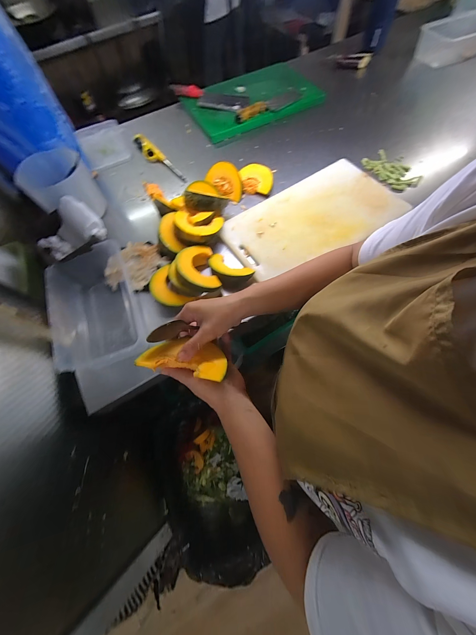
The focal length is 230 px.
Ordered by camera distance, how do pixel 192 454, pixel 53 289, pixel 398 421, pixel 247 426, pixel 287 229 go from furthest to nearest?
pixel 192 454
pixel 287 229
pixel 53 289
pixel 247 426
pixel 398 421

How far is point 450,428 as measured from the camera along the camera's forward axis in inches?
5.55

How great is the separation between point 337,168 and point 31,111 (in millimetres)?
785

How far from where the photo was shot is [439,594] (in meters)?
0.116

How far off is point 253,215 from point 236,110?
0.510 metres

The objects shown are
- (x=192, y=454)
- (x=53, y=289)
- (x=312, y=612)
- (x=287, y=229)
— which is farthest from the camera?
(x=192, y=454)

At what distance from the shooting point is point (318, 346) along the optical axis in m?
0.251

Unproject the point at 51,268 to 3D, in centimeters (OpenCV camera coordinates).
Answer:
(-39.7, -10.5, 49.8)

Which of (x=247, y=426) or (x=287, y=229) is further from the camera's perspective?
(x=287, y=229)

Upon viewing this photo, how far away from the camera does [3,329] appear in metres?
0.396

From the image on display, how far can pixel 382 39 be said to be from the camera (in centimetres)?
101.0

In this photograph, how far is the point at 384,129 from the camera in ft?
2.703

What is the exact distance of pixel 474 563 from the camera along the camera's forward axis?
0.117m

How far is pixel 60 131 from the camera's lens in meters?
0.614

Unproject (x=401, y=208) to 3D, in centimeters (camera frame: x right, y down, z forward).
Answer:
(40.7, -27.2, 58.2)

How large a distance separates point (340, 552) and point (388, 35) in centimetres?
177.6

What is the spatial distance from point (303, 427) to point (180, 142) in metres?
0.960

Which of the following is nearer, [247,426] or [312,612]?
[312,612]

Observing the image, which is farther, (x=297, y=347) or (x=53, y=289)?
(x=53, y=289)

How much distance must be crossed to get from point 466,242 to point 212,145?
0.865 meters

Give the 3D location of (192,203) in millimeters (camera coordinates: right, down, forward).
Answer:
(-109, -275, 564)

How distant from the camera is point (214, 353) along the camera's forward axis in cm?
33.3

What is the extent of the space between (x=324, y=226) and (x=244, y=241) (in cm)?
21.0
